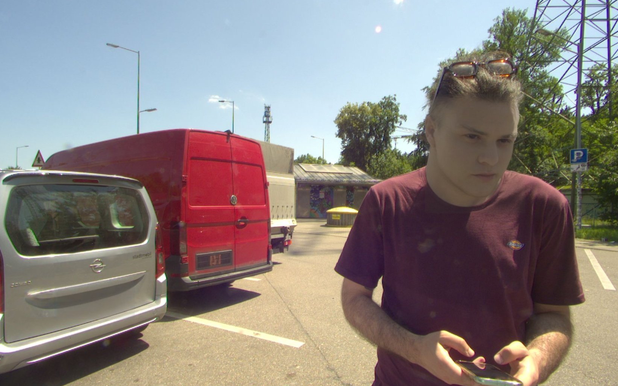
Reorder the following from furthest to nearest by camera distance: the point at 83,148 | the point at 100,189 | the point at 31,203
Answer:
the point at 83,148, the point at 100,189, the point at 31,203

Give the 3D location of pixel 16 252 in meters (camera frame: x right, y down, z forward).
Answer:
(-2.29, 0.43, 2.64)

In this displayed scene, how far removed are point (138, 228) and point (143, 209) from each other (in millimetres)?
201

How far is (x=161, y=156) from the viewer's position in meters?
5.06

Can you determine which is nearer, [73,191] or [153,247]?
[73,191]

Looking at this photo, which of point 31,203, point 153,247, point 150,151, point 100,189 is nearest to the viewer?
point 31,203

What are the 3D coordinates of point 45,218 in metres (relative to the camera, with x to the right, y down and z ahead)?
(-2.44, 0.21, 3.13)

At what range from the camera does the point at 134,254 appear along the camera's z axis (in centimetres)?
351

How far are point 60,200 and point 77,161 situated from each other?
412 centimetres

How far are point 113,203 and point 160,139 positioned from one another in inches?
51.4

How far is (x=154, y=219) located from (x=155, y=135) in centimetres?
185

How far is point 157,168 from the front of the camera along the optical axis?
5100mm

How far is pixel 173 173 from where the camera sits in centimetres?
487

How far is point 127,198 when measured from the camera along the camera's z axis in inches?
144

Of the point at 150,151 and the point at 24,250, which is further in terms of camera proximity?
the point at 150,151

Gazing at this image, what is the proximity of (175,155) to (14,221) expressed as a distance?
2.37 metres

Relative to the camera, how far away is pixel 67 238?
3.05 metres

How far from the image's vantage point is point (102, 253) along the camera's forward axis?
323 centimetres

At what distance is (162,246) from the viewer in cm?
396

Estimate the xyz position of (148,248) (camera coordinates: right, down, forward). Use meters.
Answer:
(-1.77, 0.55, 3.70)

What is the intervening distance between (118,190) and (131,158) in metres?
2.18

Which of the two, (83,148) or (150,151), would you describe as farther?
(83,148)

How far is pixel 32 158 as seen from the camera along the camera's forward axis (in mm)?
15443
